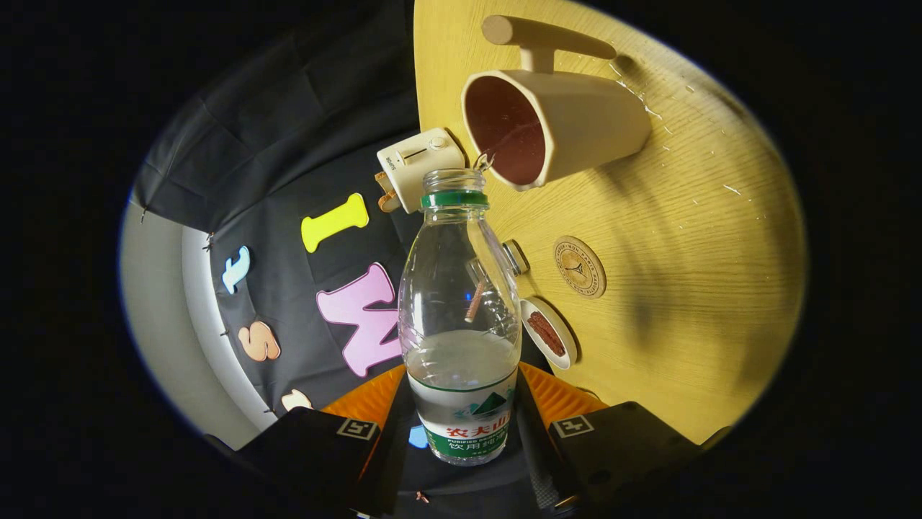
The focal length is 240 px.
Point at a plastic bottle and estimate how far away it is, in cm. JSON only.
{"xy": [461, 317], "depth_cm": 9.9}
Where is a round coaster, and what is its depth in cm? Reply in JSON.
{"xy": [579, 266], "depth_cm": 29.6}
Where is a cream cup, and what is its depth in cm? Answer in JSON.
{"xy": [569, 122], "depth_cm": 7.4}
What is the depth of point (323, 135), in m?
0.67
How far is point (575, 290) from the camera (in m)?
0.34
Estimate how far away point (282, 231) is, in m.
0.75
